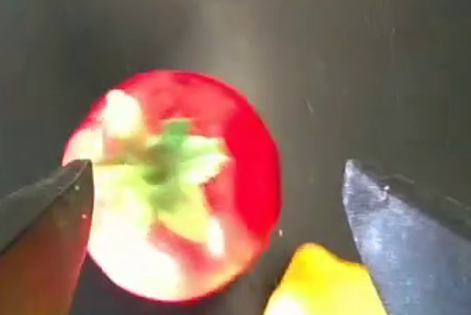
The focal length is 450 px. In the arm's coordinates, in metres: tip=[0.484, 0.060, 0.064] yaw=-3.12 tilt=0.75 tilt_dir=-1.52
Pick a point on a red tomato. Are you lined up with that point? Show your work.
Red tomato: pixel (174, 185)
Going straight down, the gripper lands at: (223, 189)
Error right in the image ≈ -0.013 m
Error up in the image ≈ 0.000 m
Image right, in the arm's axes = (cos(yaw), sin(yaw)) = (cos(-3.12), sin(-3.12)) = (-1.000, -0.022)
Image up, in the arm's axes = (-sin(yaw), cos(yaw)) = (0.022, -1.000)
Move = error right * image right + error up * image up = -0.013 * (-1.000, -0.022) + 0.000 * (0.022, -1.000) = (0.013, 0.000) m
New position = tip + move = (0.484, 0.060) + (0.013, 0.000) = (0.497, 0.060) m
Distance to move = sqrt(0.013^2 + 0.000^2) = 0.013 m
Lined up (within 0.02 m)? 0.013 < 0.02, so yes
